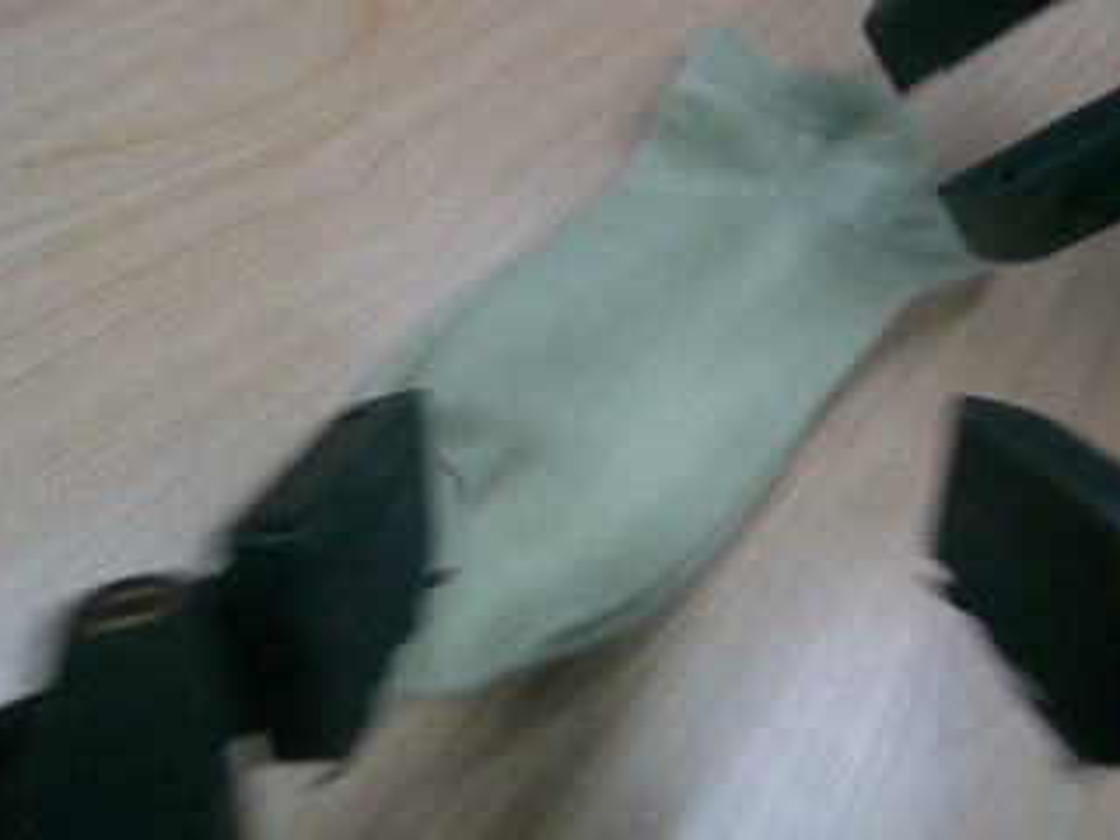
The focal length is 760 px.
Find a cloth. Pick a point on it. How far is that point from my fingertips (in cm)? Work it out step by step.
Where the fingertips would meet: at (681, 471), depth: about 11.4 cm
Cloth: at (628, 369), depth: about 17.4 cm
Forward = object depth - fingertip depth = 17.4 - 11.4 = 6.0 cm
Right of the fingertips: about -0.7 cm
Down from the fingertips: about -1.9 cm
Distance = sqrt(forward^2 + right^2 + down^2) = sqrt(6.0^2 + (-0.7)^2 + (-1.9)^2) = 6.3 cm
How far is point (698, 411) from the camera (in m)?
0.17
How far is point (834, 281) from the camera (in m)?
0.20
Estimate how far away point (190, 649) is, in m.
0.06
